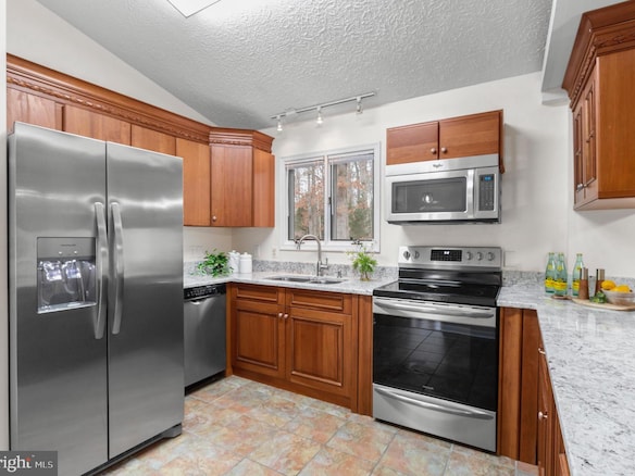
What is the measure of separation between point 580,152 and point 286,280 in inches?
89.4

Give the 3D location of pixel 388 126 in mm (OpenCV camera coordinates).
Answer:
(636, -992, 3037)

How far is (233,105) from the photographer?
3.42 m

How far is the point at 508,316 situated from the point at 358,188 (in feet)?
5.96

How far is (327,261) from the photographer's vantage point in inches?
133

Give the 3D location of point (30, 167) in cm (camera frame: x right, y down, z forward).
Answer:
(-130, -32, 160)

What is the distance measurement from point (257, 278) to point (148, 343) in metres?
1.15

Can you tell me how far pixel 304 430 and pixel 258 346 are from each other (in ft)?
2.88

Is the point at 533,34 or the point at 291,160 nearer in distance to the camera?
the point at 533,34

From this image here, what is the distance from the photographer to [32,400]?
1614mm

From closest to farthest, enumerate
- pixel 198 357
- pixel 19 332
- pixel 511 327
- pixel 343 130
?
pixel 19 332 < pixel 511 327 < pixel 198 357 < pixel 343 130

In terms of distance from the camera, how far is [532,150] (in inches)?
97.1

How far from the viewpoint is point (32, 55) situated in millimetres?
2568

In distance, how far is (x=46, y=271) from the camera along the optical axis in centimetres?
169

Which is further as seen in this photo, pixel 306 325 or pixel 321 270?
pixel 321 270

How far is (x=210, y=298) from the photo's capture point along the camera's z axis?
2906 mm

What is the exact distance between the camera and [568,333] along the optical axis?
1.30m

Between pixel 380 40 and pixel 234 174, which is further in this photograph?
pixel 234 174

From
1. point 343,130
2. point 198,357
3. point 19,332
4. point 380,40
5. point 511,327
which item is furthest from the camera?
point 343,130

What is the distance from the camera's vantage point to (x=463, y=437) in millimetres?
2033

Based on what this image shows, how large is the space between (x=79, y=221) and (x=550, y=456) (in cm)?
220

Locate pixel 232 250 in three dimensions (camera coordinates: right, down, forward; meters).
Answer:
(-0.99, 0.15, 4.04)

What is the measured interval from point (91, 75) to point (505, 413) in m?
3.87
